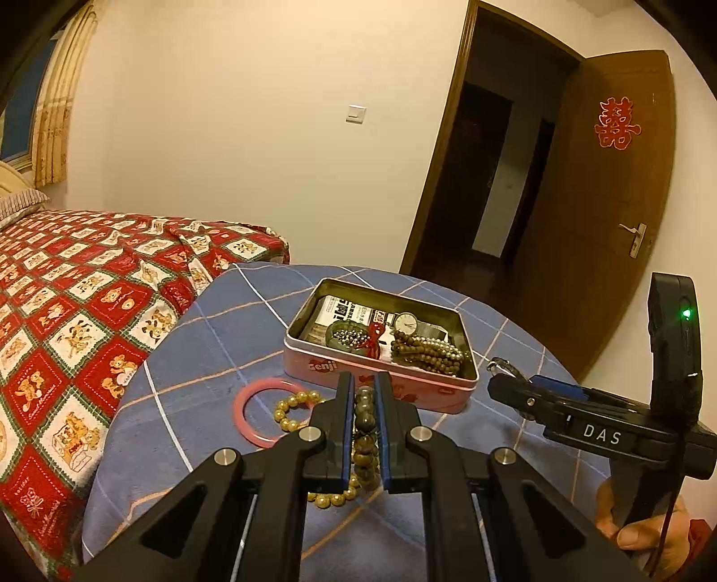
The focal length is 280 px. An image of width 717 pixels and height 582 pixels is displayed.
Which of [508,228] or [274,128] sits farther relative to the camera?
[508,228]

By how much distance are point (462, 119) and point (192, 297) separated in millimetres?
3132

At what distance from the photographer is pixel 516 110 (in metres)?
2.16

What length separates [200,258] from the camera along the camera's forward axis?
1.395 ft

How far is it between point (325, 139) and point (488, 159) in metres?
2.22

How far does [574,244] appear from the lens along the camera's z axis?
109.2 centimetres

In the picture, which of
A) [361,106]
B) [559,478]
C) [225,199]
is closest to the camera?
[559,478]

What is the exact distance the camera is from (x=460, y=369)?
0.30 metres

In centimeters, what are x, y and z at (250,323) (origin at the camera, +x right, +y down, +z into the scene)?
(-13.3, 1.8, 31.5)

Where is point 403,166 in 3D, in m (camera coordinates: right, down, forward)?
(0.217, -0.738, 1.284)

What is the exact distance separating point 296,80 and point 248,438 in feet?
5.17

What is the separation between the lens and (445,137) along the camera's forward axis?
118.6 cm

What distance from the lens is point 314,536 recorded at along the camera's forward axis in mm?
138

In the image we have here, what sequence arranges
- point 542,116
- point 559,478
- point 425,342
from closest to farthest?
1. point 559,478
2. point 425,342
3. point 542,116

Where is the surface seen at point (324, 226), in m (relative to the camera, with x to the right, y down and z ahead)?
(-0.204, -0.455, 1.468)

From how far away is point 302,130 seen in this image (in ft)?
3.93

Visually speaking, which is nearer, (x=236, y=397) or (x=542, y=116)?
(x=236, y=397)

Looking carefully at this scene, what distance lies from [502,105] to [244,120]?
274.0 cm

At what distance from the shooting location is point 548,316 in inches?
49.77

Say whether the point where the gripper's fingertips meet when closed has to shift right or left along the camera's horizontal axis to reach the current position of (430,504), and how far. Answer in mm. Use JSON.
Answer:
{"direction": "right", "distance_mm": 17}

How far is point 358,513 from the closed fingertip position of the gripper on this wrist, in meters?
0.12

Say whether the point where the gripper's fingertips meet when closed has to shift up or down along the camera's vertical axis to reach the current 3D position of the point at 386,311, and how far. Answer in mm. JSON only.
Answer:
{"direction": "up", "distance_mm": 31}

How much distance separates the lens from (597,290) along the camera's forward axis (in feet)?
2.99

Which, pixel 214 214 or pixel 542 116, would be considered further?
pixel 542 116

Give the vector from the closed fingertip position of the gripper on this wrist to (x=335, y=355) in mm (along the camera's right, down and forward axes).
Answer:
(-23, 8, 120)

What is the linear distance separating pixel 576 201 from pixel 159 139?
2486mm

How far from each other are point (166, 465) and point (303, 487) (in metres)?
0.16
